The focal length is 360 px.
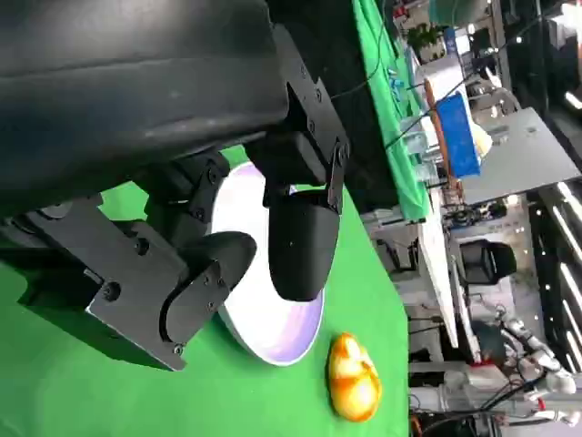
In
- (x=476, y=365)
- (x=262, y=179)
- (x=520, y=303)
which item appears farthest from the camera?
(x=520, y=303)

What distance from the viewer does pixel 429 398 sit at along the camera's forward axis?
6.781ft

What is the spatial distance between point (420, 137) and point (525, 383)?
1.583 meters

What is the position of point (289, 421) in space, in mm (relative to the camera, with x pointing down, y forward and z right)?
(195, 343, -6)

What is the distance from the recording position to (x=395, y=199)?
3.338 feet

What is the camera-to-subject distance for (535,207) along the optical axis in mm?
4030

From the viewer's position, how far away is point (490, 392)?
1.921m

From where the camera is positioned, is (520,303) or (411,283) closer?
(411,283)

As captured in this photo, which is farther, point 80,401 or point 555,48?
point 555,48

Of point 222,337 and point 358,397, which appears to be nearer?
point 222,337

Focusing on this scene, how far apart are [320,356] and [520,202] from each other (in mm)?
4380

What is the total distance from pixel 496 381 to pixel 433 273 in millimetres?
1292

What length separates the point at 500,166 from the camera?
1.296 metres

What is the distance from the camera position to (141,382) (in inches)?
8.46

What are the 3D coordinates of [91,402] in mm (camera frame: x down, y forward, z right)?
(97, 186, -108)

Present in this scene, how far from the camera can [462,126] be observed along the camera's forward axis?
38.08 inches

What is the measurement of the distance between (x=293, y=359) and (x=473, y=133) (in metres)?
0.916

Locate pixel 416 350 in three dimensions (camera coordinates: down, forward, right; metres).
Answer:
(0.979, 2.653, 0.899)

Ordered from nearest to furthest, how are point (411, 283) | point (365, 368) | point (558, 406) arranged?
1. point (365, 368)
2. point (411, 283)
3. point (558, 406)

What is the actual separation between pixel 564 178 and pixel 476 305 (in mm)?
1195

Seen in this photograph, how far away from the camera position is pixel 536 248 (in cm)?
410.9

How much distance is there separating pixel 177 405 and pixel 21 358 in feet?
0.339

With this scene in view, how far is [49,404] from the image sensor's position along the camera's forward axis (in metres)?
0.169
